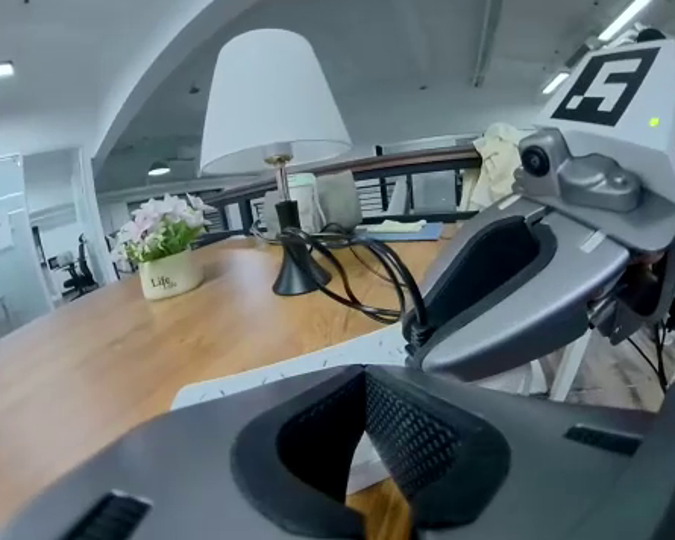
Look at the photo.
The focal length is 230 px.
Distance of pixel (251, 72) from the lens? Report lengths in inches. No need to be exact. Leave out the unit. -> 8
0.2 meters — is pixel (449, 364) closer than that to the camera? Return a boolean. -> true
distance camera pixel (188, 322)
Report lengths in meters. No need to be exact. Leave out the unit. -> 0.30
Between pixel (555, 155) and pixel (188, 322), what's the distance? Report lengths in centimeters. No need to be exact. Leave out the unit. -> 41
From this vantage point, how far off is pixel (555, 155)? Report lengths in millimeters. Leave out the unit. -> 72
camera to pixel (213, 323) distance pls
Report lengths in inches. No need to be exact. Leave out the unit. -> 11
